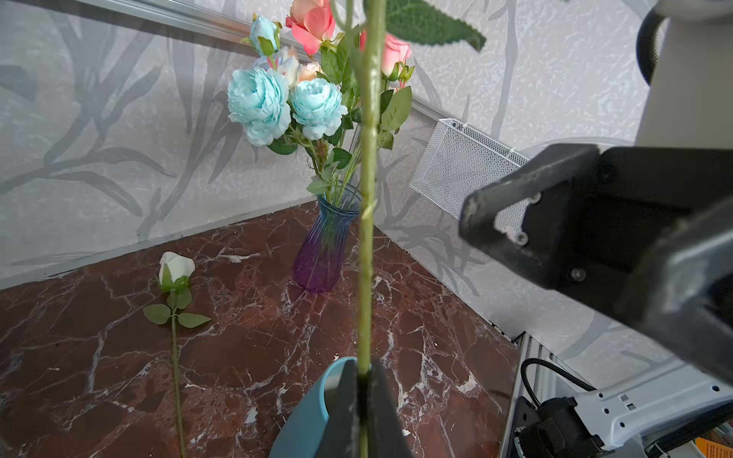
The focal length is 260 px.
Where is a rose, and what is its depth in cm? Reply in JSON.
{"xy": [258, 86], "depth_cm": 25.6}
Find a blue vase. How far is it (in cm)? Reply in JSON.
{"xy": [301, 433], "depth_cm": 24.0}
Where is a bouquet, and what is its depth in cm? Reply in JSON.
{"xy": [296, 104], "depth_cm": 30.6}
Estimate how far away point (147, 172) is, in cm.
47.6
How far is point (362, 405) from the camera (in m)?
0.077
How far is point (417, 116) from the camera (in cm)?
76.3
